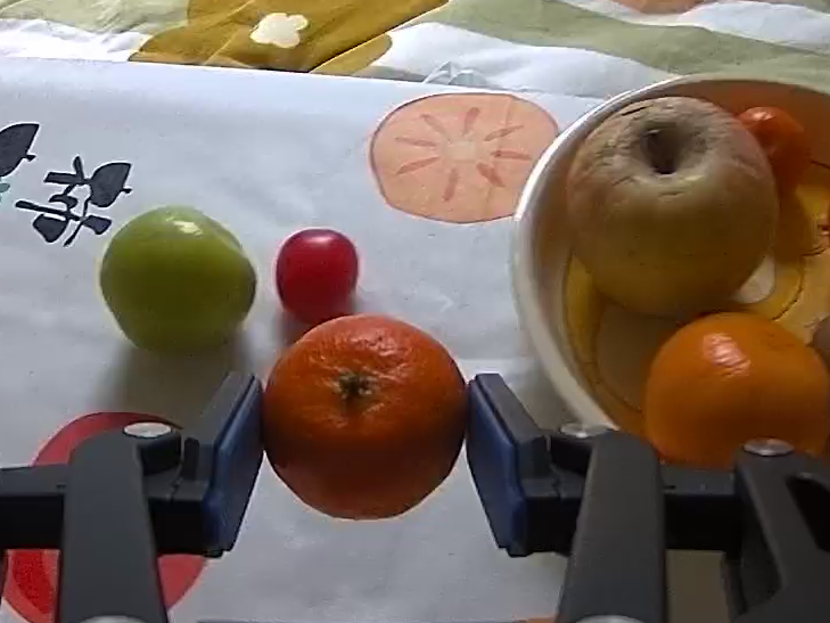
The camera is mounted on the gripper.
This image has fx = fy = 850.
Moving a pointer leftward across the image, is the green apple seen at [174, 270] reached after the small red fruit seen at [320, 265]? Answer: yes
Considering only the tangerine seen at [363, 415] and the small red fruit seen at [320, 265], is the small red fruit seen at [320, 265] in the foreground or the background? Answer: the background
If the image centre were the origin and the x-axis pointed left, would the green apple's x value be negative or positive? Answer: positive
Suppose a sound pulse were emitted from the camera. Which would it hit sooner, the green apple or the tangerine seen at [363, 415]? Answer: the tangerine
